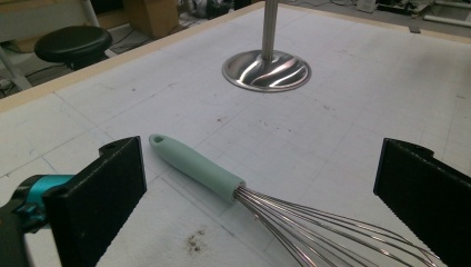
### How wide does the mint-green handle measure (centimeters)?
2 cm

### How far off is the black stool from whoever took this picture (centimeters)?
101 cm

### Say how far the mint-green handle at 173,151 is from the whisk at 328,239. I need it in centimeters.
16 cm

